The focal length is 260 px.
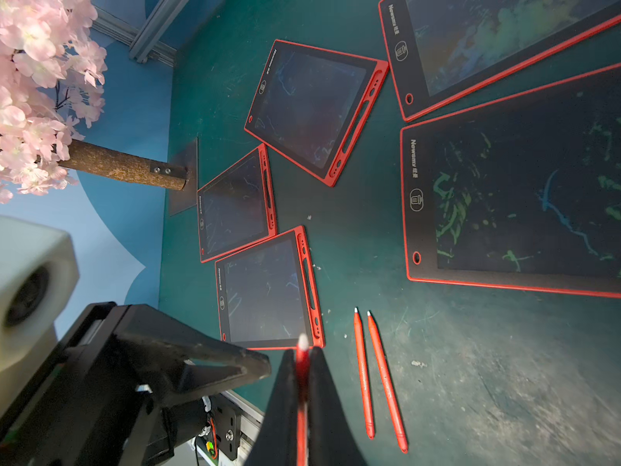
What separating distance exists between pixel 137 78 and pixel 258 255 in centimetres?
57.6

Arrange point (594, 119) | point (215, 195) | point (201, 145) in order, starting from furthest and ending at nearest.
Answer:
point (201, 145) > point (215, 195) > point (594, 119)

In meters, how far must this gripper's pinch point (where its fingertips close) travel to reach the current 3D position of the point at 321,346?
0.240

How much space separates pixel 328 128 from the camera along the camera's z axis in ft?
1.101

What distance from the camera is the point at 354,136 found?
0.311 metres

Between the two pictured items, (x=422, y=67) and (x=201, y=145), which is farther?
(x=201, y=145)

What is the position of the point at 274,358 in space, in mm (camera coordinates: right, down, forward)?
(-52, 164, 379)

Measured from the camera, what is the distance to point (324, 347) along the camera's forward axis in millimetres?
326

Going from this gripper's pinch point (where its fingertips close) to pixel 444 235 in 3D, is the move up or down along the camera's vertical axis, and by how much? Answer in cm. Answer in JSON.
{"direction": "up", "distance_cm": 4.4}

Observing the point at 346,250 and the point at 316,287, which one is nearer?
the point at 346,250

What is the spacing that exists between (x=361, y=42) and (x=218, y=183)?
32.6 centimetres

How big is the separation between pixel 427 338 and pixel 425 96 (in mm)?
218

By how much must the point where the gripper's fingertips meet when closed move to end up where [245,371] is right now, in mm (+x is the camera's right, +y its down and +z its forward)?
(-31, 25, 48)

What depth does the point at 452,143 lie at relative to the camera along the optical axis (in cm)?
24.5

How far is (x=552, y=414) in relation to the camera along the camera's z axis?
0.202 metres

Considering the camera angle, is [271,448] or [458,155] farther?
[458,155]

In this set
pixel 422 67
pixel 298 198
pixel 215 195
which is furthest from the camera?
pixel 215 195

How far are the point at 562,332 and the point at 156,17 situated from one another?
83.2cm

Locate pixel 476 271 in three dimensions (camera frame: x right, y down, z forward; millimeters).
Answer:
(140, 30, 231)

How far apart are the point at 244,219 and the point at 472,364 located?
342 millimetres

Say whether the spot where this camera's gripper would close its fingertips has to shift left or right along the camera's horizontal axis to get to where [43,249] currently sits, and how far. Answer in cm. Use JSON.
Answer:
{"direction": "left", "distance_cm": 8.3}

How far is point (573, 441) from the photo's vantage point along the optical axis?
196 millimetres

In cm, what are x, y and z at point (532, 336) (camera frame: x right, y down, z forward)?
(16.6, 7.2, 20.9)

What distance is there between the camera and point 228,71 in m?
0.496

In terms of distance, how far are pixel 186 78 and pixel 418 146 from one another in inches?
24.16

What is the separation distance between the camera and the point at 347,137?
31.7 centimetres

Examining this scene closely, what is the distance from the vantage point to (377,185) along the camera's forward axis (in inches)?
11.48
